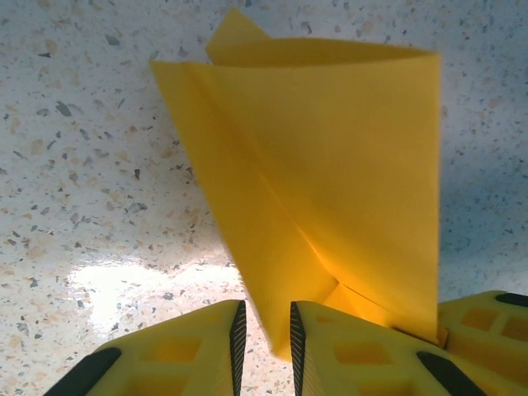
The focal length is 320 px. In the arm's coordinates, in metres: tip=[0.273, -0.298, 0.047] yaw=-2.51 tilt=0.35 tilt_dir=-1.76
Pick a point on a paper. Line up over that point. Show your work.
Paper: pixel (308, 136)
Going straight down, the gripper lands at: (249, 273)
Gap right in the picture ≈ 0.011 m
Gap up in the picture ≈ 0.051 m
Picture right, in the arm's axes = (cos(yaw), sin(yaw)) = (cos(-2.51), sin(-2.51)) = (-0.807, -0.590)
Picture up, in the arm's axes = (-sin(yaw), cos(yaw)) = (0.590, -0.807)
Move = gap right · picture right + gap up · picture up = 0.011 · (-0.807, -0.590) + 0.051 · (0.590, -0.807) = (0.021, -0.048) m
Target = tip + move = (0.273, -0.298) + (0.021, -0.048) = (0.294, -0.346) m
Length of the move = √(0.021² + (-0.048)²) = 0.052 m
Lined up already (within 0.02 m)? 0.052 ≥ 0.02, so no
